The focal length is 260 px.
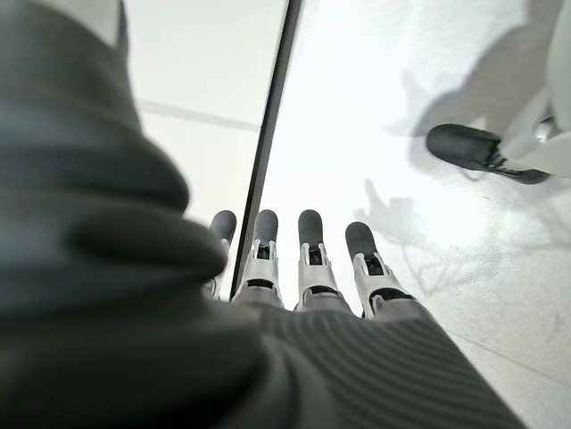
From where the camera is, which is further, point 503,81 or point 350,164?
point 350,164

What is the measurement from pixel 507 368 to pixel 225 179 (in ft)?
2.036

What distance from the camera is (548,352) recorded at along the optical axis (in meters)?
0.419

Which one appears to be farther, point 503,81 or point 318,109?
point 318,109

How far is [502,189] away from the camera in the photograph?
0.426 metres

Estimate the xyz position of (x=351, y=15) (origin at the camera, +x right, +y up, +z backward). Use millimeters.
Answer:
(172, 390, -511)

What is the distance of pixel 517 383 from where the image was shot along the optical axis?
1.484 feet

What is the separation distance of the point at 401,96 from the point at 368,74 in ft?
0.261

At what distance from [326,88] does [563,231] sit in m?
0.470

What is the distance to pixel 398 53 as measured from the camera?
47.9 cm

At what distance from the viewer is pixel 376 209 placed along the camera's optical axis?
0.543 metres

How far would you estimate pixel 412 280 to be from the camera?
1.710 ft

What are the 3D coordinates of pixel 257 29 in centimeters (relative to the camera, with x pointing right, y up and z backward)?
(-0.9, 32.6, -46.1)

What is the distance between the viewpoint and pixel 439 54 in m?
0.446

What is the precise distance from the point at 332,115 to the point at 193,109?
0.980ft

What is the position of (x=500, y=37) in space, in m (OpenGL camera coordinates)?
(0.371, 0.277, -0.398)

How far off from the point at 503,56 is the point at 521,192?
0.702ft

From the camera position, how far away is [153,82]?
35.9 centimetres

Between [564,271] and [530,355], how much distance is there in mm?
157

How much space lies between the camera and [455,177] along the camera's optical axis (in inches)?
18.11
